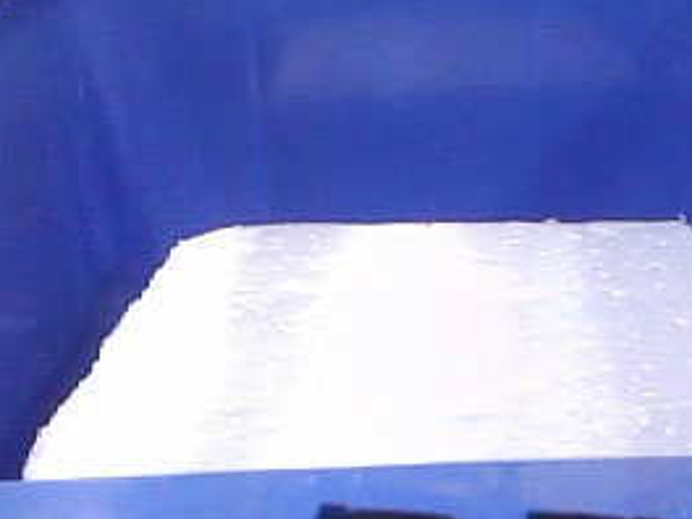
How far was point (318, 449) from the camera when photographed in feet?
1.268

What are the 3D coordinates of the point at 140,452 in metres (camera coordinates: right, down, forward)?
(-0.063, 0.060, 0.406)

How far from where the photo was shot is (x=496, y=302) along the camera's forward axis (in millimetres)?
470

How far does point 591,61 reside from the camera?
0.612 meters

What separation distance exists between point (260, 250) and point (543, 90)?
16.1 cm

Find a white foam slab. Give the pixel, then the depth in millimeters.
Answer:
[452, 336], 447 millimeters

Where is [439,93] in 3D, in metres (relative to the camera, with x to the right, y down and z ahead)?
(0.045, -0.080, 0.628)

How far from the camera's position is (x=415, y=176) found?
642mm

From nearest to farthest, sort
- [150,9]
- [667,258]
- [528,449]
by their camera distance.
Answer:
1. [528,449]
2. [667,258]
3. [150,9]

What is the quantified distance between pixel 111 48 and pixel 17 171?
116 millimetres

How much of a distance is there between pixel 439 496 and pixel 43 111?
0.426 meters

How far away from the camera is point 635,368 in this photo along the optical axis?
409mm

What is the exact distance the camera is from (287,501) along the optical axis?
0.198 m

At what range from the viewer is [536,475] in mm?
200

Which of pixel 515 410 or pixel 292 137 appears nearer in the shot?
pixel 515 410

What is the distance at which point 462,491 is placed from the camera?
195 mm

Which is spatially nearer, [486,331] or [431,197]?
[486,331]

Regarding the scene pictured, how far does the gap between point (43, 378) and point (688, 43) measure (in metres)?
0.326
